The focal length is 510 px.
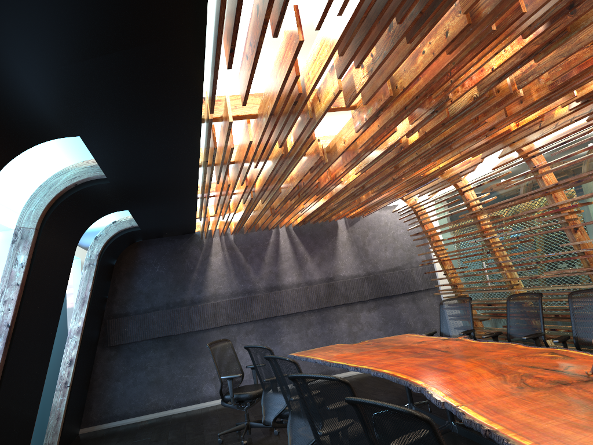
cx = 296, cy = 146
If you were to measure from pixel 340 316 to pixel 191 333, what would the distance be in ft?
9.32

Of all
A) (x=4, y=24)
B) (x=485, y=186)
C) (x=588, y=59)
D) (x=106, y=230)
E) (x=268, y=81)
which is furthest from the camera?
(x=485, y=186)

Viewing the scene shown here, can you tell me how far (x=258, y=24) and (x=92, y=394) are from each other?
8.57 metres

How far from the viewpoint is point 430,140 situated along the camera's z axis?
16.5 feet

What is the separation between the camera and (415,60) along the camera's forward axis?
3.29 meters

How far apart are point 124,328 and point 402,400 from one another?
4.96 meters

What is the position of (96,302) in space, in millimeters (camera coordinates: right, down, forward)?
(-3212, 2511, 8154)

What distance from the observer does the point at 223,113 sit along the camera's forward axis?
12.8ft

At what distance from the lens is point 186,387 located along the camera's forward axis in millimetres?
9002

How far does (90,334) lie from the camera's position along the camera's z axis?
8.04 metres

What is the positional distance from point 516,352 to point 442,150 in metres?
2.18

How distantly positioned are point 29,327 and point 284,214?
4254 mm

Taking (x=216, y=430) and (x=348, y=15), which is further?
(x=216, y=430)

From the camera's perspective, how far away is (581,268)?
5.61m

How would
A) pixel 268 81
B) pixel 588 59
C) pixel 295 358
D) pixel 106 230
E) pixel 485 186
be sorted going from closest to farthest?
1. pixel 268 81
2. pixel 588 59
3. pixel 295 358
4. pixel 106 230
5. pixel 485 186

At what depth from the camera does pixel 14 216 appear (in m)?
7.84

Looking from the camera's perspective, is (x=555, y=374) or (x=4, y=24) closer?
(x=4, y=24)

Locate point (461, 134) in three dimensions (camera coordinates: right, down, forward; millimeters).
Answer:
(1625, -119, 4991)

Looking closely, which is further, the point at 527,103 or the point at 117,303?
the point at 117,303

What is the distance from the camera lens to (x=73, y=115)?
3.32 metres

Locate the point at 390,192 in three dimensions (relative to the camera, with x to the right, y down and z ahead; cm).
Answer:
(148, 73, 805)

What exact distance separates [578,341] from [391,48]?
4279 mm

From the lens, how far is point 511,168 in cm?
826
